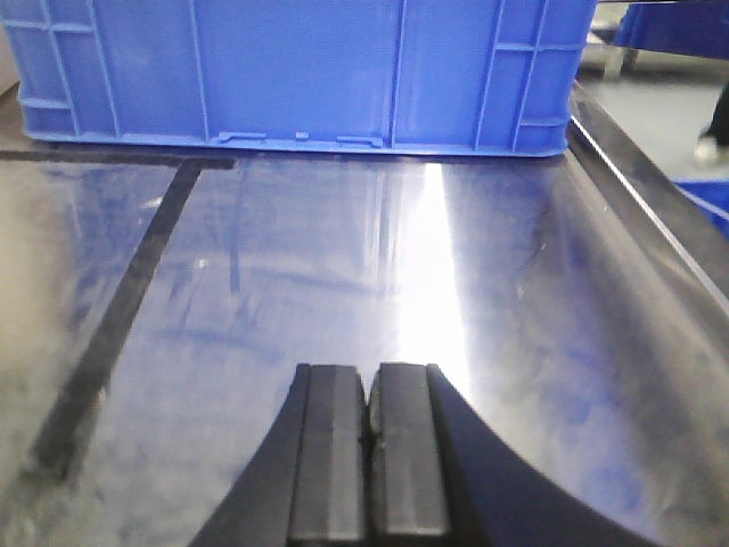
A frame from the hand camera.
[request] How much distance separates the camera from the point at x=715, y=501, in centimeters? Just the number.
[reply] 20.1
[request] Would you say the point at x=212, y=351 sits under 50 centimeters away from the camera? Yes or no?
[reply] yes
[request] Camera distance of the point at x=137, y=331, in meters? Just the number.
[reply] 0.259
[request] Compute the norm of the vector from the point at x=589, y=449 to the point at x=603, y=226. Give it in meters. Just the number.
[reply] 0.182
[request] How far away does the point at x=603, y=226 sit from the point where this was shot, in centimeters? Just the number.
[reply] 35.8
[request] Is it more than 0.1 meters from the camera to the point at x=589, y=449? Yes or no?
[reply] yes
